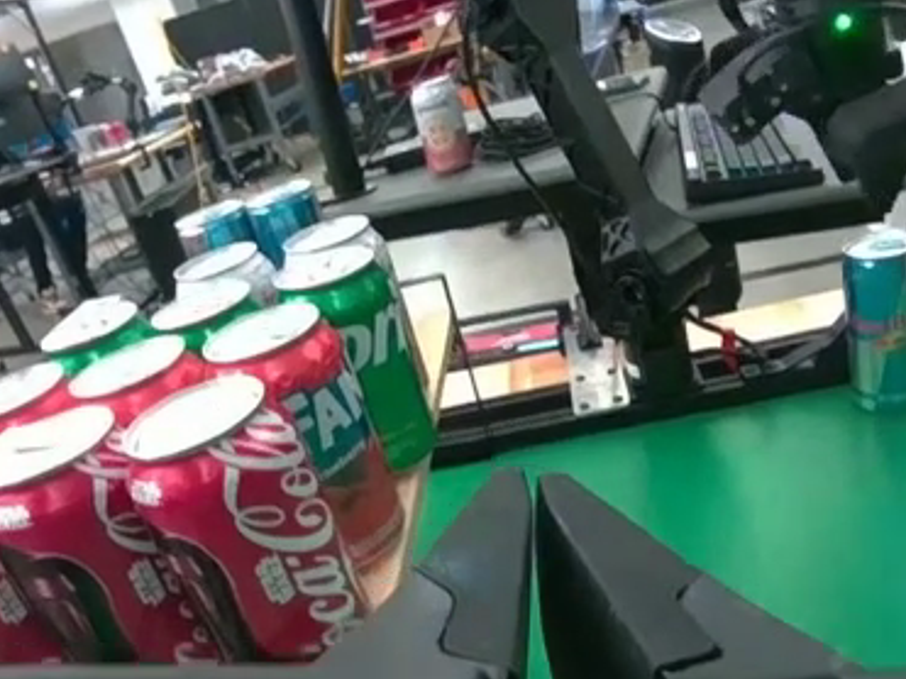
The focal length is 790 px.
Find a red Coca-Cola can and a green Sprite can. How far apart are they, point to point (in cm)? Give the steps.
Red Coca-Cola can: at (225, 482), depth ≈ 26.8 cm
Green Sprite can: at (340, 282), depth ≈ 39.5 cm
Difference across the image ≈ 8.4 cm
Depth difference = 39.5 − 26.8 = 12.7 cm
Distance = √(difference across the image² + depth difference²) = √(8.4² + 12.7²) = 15.2 cm
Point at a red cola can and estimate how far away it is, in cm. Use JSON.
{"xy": [57, 519], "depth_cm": 28.4}
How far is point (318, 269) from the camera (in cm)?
41.0
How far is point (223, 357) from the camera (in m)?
0.33
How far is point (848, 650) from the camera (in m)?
0.44
